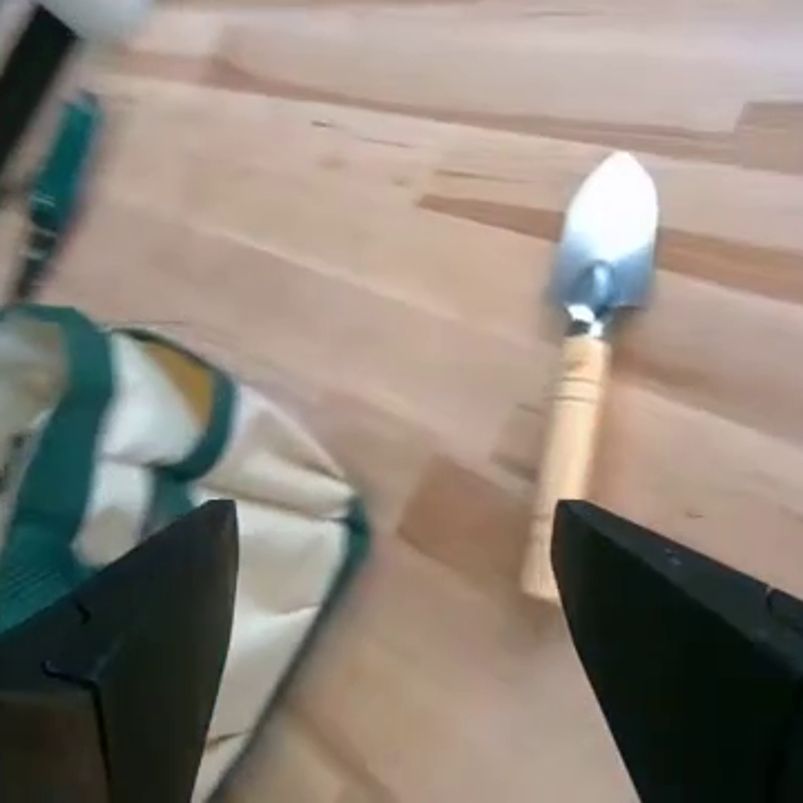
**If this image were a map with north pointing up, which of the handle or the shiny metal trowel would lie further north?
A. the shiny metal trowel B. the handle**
A

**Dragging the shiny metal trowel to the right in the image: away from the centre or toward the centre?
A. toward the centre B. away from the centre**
B

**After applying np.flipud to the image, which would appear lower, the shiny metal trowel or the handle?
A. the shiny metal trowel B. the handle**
A

